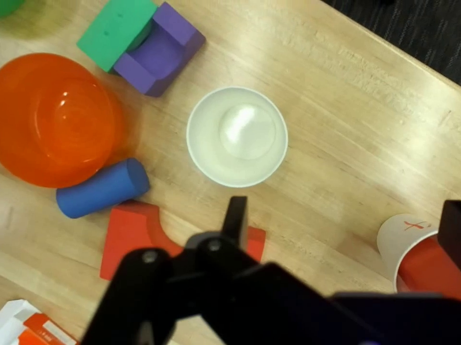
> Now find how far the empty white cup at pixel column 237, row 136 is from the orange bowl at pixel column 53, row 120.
19.3 centimeters.
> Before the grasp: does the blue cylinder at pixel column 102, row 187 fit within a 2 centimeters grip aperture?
No.
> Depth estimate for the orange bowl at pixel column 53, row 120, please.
35.6 centimeters.
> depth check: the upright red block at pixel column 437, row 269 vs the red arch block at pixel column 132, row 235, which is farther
The red arch block.
